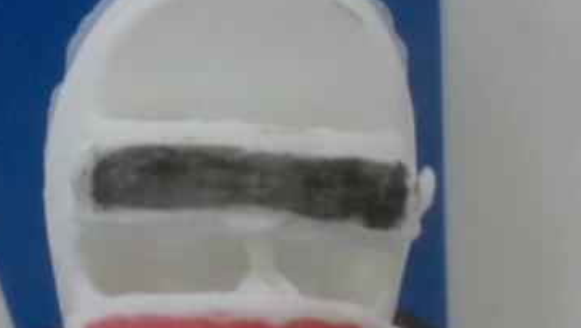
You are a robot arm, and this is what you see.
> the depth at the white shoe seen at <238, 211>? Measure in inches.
3.4 inches.
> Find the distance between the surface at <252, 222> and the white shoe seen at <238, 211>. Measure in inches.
0.1 inches.
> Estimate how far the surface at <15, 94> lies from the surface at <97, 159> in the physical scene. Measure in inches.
2.7 inches.
